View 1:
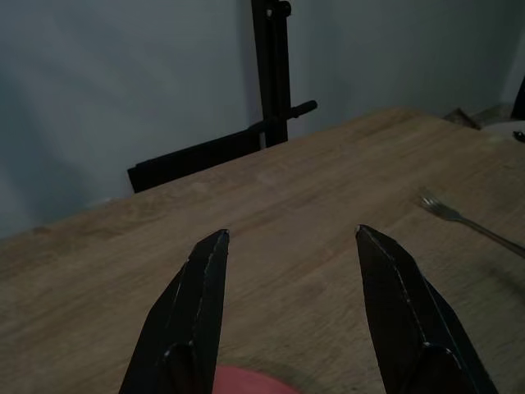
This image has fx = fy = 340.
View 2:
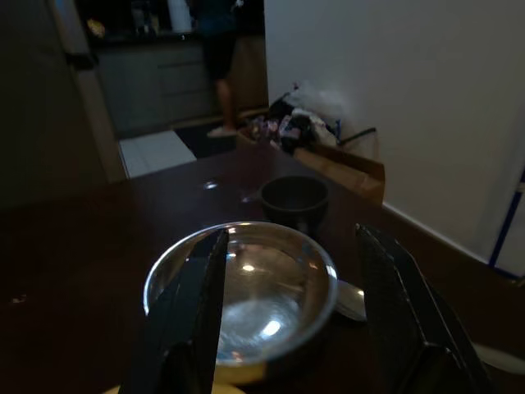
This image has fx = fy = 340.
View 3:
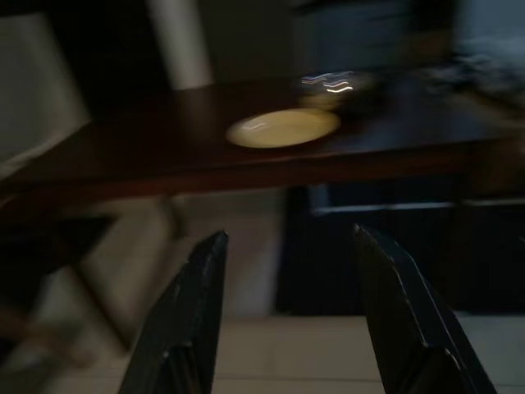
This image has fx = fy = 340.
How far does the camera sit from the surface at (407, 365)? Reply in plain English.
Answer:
70 millimeters.
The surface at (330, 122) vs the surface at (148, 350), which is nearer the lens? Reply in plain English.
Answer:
Closer: the surface at (148, 350)
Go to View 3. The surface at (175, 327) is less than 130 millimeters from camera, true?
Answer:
yes
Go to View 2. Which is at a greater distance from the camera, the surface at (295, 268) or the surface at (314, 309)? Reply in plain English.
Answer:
I'd go with the surface at (295, 268).
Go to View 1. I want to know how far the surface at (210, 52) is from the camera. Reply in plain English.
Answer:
I'd estimate 924 millimeters.
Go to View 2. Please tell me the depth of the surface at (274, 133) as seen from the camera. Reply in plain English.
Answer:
It's 1618 millimeters away.
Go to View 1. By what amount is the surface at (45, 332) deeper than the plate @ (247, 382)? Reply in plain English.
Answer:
The gap is 57 millimeters.
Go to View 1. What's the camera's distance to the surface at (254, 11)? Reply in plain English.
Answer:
Close to 810 millimeters.
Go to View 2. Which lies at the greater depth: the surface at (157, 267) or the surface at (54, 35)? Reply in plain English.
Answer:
the surface at (54, 35)
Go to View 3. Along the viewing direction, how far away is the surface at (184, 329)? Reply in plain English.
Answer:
Somewhere near 68 millimeters.
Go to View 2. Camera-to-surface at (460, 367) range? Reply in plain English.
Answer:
That's 61 millimeters.
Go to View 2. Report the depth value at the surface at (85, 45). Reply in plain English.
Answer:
863 millimeters or so.
